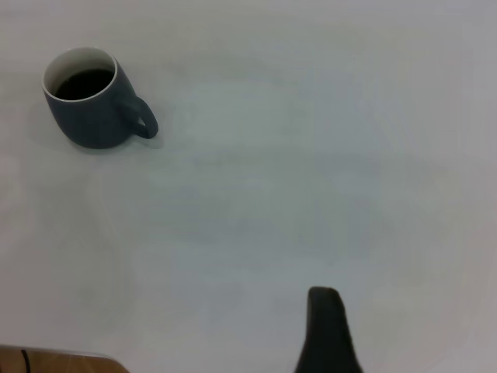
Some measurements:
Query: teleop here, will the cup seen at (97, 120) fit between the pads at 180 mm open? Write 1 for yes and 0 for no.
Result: 1
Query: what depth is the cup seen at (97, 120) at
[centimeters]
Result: Maybe 51.8 cm.
